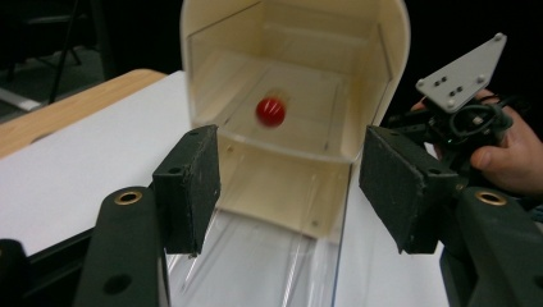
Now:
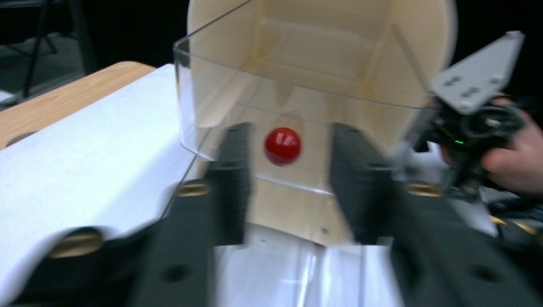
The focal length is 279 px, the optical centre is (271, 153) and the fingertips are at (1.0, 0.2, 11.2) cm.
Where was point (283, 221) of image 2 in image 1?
[274, 213]
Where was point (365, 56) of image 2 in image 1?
[356, 54]
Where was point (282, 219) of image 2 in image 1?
[273, 210]
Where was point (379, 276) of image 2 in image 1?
[362, 267]
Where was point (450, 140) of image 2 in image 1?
[442, 139]
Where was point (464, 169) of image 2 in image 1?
[456, 167]
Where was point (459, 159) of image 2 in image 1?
[450, 158]
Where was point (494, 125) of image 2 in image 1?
[481, 123]
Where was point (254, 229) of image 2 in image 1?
[243, 219]
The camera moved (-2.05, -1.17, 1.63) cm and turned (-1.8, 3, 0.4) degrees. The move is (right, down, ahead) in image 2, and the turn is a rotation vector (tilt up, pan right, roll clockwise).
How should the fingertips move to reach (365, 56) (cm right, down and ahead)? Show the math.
Match in image 1: (356, 54)
Lens distortion: small
Corrected for the turn = (356, 54) rotated by (1.8, -3, -0.4) degrees = (340, 45)
Disparity in x = 340 - 365 = -25 px
Pixels from centre = 340 - 271 = 69 px
Depth = (focal length × move right - pixels from centre × move ahead) / disparity = (279 × (-2.05) - 69 × 1.63) / (-25) = (-571.95 - 112.47) / (-25) = -684.42 / (-25) = 27.4 cm
Right of the camera = (x - centre x) × depth / focal length = (365 - 271) × 27.4 / 279 = 9.2 cm
Down from the camera = (y - centre y) × depth / focal length = (56 - 153) × 27.4 / 279 = -9.5 cm
From the fingertips = (right, down, depth) - fingertips = (9.2, -9.5, 27.4) - (1.0, 0.2, 11.2) = (8.2, -9.7, 16.2) cm
Between the fingers? no
